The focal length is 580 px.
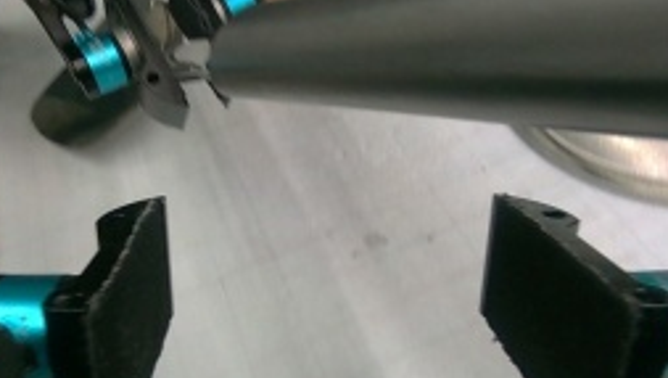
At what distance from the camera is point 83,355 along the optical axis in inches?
2.63

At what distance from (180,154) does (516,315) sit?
204 mm

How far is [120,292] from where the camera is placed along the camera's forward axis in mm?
77

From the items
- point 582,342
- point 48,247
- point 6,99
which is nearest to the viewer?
point 582,342

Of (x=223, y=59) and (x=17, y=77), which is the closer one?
(x=223, y=59)

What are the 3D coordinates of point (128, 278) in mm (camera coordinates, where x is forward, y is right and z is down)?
(81, -30, 13)

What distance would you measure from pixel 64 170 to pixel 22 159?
0.093ft

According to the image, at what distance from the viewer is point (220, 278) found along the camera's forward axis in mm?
229

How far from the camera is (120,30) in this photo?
15.5 cm

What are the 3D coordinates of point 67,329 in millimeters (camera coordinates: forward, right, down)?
(66, -33, 17)

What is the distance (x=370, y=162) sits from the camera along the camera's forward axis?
0.256 meters

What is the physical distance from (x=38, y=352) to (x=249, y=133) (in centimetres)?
21.1

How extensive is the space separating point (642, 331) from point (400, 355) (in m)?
0.139

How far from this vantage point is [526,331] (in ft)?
0.316

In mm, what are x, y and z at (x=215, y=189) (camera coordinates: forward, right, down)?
(257, -54, 0)

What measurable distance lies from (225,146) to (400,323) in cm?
11.9

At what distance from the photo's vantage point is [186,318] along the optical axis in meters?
0.220

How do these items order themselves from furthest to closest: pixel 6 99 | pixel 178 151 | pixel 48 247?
pixel 6 99 > pixel 178 151 > pixel 48 247

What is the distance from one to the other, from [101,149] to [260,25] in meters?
0.173

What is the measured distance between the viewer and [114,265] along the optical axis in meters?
0.077

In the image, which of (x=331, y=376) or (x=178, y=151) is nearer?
(x=331, y=376)

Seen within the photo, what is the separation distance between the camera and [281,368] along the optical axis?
20.4 centimetres
